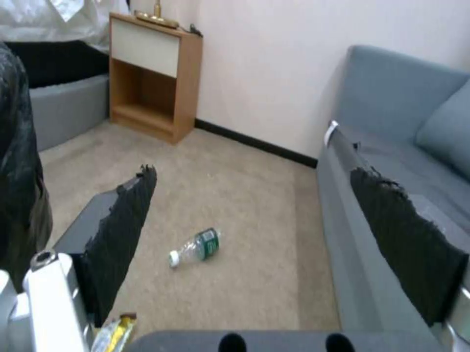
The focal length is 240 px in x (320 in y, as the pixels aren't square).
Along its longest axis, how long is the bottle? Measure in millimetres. 159mm
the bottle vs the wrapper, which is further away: the bottle
